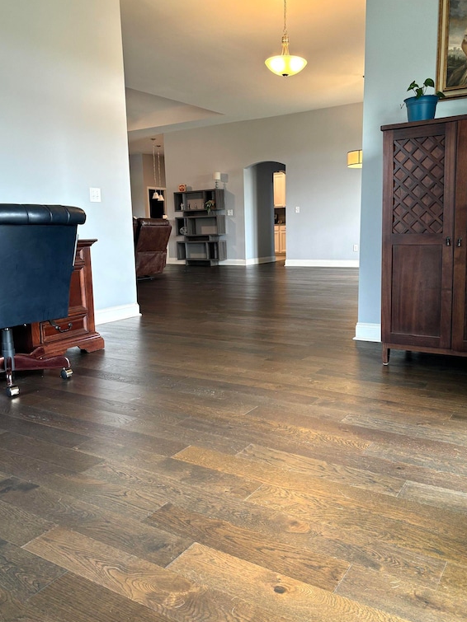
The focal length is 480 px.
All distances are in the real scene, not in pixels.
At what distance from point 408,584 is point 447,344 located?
5.84ft

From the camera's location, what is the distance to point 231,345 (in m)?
3.40

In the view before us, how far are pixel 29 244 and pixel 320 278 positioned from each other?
554 centimetres

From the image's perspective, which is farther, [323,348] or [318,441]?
[323,348]

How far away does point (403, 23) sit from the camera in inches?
119

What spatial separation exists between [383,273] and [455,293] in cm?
41

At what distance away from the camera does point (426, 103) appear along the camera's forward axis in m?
2.67

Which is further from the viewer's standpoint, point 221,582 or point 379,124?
point 379,124

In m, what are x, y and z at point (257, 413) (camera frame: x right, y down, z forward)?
(0.10, 0.45, 2.14)

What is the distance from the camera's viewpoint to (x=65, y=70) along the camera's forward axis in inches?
148

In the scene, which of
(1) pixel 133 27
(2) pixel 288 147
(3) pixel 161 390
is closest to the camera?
(3) pixel 161 390

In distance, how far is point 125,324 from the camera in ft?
14.0

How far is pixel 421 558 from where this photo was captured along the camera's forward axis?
118cm

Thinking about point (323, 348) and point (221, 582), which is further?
point (323, 348)

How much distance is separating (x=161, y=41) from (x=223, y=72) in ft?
4.51

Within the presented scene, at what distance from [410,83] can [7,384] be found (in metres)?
3.08

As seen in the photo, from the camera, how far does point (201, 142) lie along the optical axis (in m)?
10.2

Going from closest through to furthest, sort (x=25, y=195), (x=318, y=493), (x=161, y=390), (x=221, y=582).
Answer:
(x=221, y=582) < (x=318, y=493) < (x=161, y=390) < (x=25, y=195)

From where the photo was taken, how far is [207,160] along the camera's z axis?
10237mm

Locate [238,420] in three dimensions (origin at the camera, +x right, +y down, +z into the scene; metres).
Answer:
(0.02, 0.47, 2.06)

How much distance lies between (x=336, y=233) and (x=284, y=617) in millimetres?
8633

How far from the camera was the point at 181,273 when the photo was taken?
348 inches

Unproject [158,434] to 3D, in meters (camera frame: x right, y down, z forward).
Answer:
(-0.30, 0.50, 1.95)
